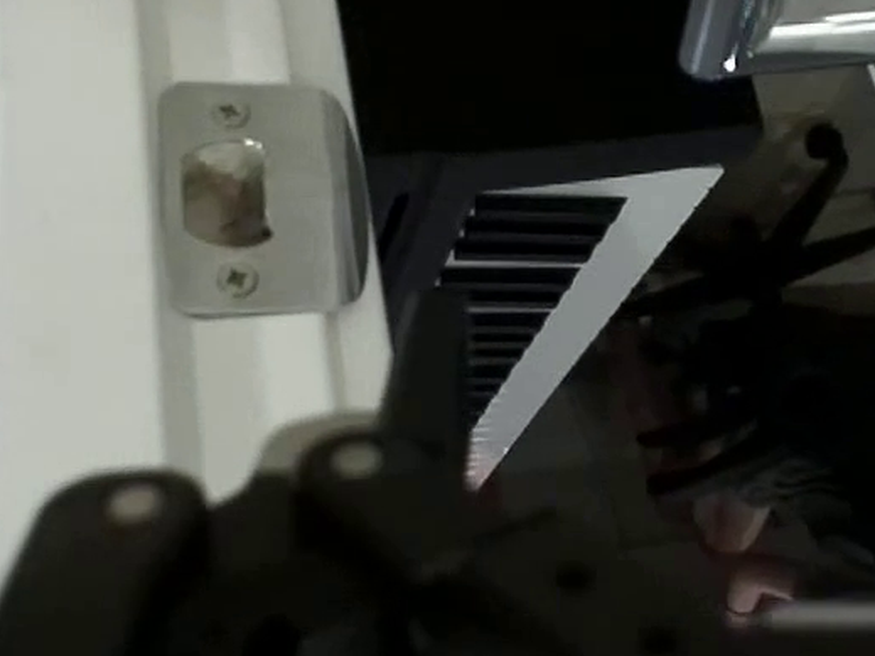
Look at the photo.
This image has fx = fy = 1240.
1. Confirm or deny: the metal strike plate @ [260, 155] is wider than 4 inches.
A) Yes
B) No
B)
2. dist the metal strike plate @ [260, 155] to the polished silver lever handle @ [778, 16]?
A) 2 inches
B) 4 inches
B)
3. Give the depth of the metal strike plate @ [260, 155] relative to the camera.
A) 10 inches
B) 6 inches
A)
